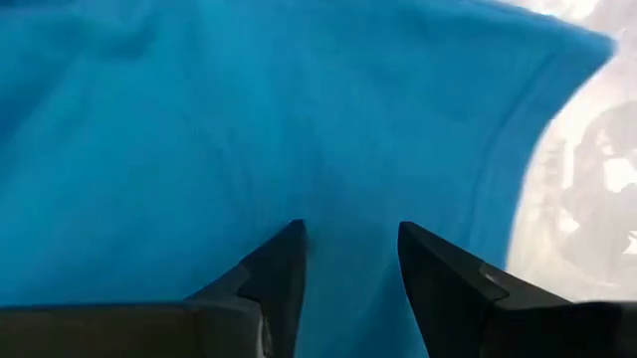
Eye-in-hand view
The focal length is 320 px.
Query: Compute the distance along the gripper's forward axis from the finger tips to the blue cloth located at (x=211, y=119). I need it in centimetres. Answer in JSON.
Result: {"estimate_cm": 2}
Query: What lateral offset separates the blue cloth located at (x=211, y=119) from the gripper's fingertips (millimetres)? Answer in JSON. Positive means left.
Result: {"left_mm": 50}
